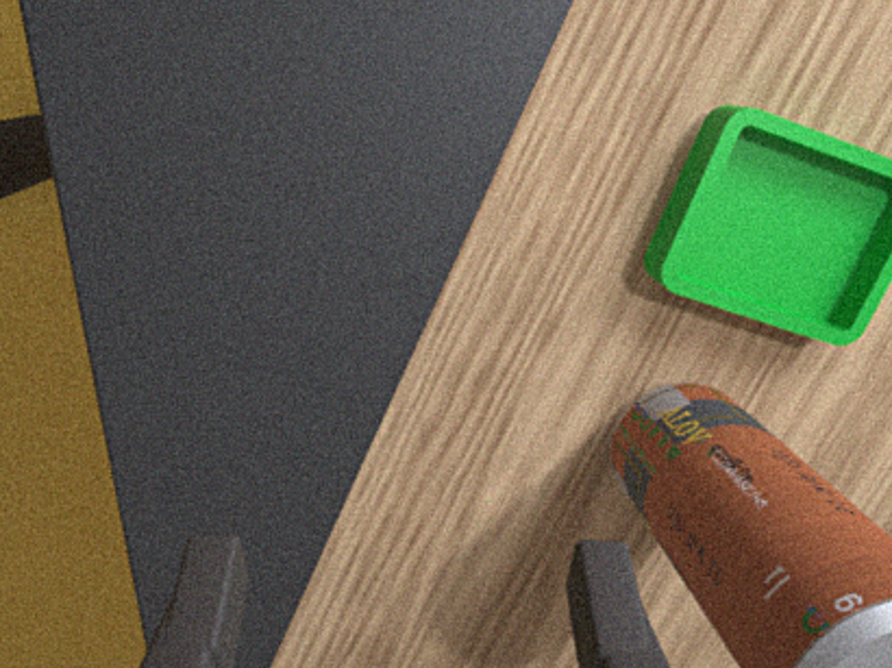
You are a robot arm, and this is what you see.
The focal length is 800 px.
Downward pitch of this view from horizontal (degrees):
70°
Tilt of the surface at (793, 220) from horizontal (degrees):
0°
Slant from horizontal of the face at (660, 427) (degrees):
90°
